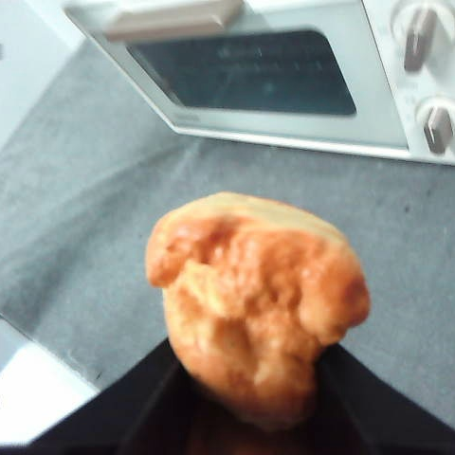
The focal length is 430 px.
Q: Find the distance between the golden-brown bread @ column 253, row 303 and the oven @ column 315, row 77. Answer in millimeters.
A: 283
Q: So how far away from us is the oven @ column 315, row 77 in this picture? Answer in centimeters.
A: 32.9
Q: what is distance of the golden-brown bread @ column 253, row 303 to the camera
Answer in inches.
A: 3.3
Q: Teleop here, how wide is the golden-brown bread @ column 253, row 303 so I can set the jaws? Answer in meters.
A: 0.043
